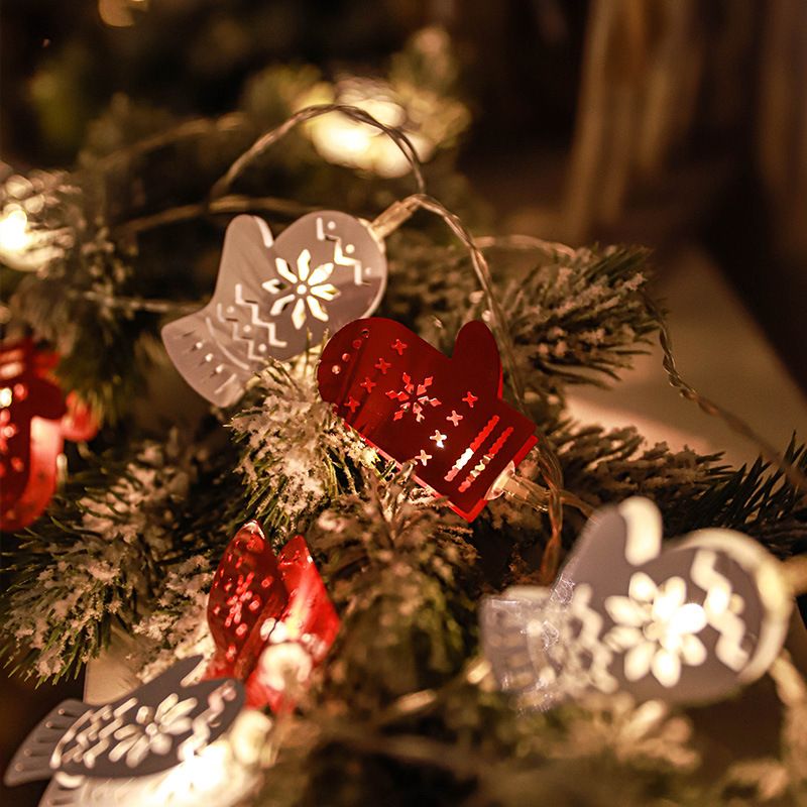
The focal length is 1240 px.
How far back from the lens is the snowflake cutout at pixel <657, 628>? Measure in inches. 9.3
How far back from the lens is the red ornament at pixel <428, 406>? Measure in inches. 10.9
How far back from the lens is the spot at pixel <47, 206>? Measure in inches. 13.7
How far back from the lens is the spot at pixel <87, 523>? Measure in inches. 11.9
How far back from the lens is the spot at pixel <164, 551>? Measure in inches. 11.9
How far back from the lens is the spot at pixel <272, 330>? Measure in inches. 11.9
